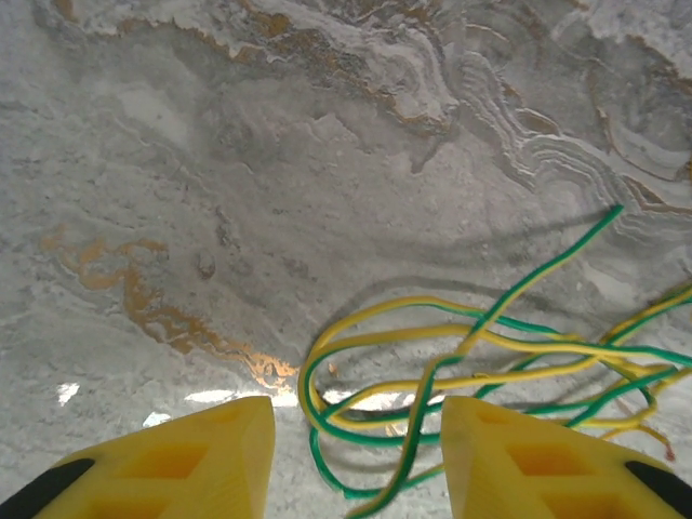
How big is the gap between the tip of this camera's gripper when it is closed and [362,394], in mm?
36

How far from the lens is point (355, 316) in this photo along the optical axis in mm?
123

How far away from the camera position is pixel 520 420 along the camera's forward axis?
77 mm

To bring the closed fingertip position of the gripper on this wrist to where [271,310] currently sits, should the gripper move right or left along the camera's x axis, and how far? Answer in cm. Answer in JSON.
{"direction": "left", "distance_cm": 2.3}

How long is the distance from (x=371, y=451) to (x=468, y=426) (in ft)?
0.224

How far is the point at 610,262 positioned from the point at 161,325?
0.475 ft

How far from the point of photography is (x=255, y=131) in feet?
0.349

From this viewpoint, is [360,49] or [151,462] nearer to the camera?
[151,462]

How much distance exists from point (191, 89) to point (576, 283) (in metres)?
0.132

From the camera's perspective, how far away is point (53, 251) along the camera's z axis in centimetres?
9.9

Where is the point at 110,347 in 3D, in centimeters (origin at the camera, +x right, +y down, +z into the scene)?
(-6.1, 2.2, 10.7)

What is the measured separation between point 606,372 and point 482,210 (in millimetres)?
83

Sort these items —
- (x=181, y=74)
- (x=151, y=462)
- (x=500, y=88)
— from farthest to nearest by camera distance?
(x=500, y=88), (x=181, y=74), (x=151, y=462)

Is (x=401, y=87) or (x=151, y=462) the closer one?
(x=151, y=462)

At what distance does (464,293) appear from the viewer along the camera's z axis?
132 mm

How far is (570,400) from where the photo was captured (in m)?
0.153

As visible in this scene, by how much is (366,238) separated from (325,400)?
50 mm

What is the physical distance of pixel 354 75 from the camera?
110 millimetres

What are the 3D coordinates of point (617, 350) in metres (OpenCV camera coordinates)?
(0.094, 0.032, 0.148)

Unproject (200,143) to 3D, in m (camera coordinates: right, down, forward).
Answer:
(-0.037, -0.029, 0.104)

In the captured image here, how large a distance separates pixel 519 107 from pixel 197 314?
0.358ft

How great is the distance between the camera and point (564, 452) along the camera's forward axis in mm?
69

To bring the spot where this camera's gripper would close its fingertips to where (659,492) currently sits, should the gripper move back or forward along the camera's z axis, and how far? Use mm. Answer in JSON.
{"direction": "back", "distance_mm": 37}

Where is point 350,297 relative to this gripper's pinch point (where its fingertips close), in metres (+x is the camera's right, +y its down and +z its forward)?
(-0.001, -0.024, 0.029)

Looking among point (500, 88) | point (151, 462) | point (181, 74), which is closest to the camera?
point (151, 462)

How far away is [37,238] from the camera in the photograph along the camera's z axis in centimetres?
9.8

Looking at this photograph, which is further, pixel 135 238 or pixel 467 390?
pixel 467 390
